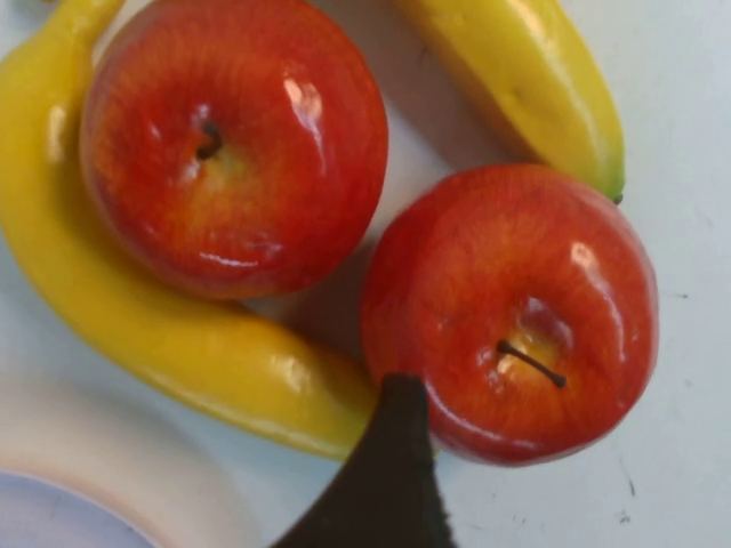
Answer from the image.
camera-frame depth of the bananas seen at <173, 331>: 20.8 cm
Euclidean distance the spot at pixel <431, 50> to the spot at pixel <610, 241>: 9.6 cm
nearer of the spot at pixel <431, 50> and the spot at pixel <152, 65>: the spot at pixel <152, 65>
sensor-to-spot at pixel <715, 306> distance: 23.3 cm
